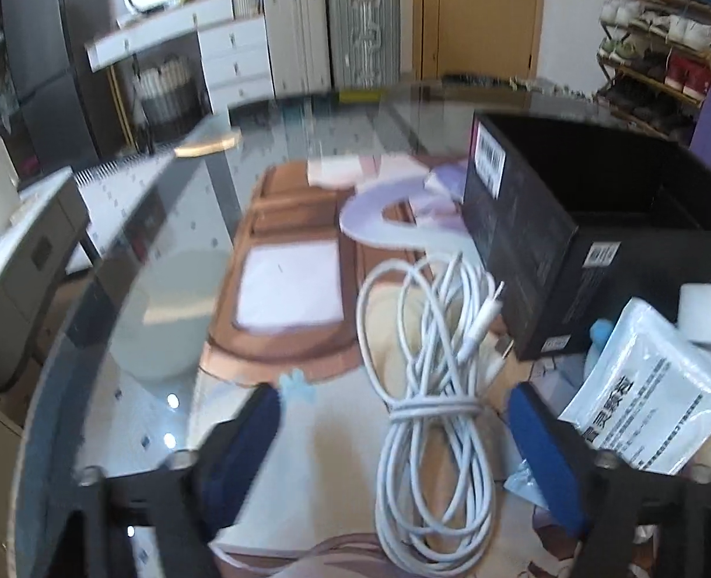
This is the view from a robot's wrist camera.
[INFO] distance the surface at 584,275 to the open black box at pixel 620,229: 2.1 cm.
